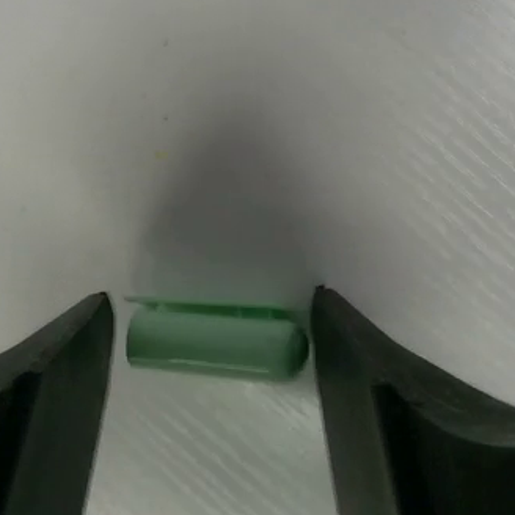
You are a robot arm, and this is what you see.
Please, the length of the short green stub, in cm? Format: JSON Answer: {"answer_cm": 4.2}
